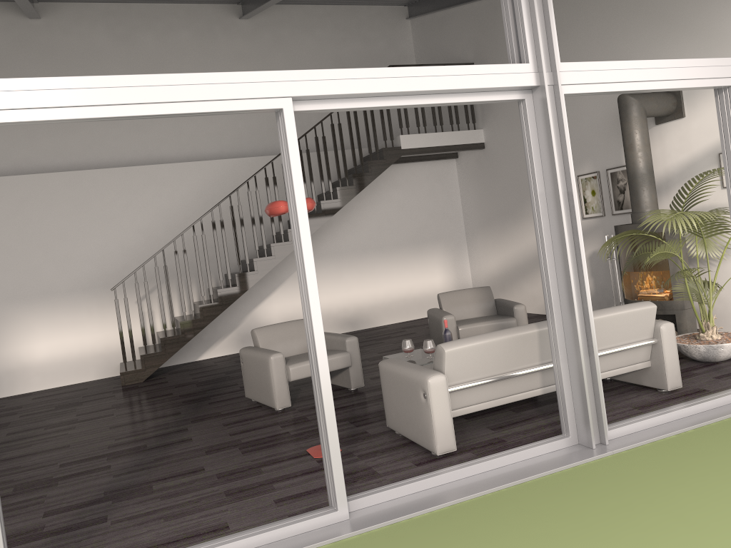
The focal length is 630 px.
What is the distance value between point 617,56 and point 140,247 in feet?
22.8

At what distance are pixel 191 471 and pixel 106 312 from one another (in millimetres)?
5344

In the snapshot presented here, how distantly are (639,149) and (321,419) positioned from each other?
193 inches

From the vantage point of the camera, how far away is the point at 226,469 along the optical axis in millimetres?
4386

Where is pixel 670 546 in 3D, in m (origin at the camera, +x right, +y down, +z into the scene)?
(1.27, 1.24, 2.64)

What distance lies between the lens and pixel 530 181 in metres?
3.92

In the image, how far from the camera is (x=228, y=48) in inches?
429

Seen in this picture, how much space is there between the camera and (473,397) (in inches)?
167

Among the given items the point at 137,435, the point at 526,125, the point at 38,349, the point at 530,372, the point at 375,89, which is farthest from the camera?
the point at 38,349

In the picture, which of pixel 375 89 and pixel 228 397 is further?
pixel 228 397

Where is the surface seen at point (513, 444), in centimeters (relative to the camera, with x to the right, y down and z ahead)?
(96, 127, 410)

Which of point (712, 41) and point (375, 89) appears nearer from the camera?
point (375, 89)

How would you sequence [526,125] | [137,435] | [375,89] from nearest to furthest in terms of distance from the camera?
[375,89] → [526,125] → [137,435]

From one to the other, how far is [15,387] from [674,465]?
27.4 ft

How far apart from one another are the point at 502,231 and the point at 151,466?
6.95 metres

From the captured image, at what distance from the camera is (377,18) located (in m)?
11.9

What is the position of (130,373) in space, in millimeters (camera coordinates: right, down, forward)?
(-3066, 1622, 8271)

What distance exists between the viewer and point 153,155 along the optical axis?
34.1 ft

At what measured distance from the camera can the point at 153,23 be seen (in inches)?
412

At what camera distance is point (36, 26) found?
9839mm

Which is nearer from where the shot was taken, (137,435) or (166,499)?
(166,499)

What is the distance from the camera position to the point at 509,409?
4893 mm

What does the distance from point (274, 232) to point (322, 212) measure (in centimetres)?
77
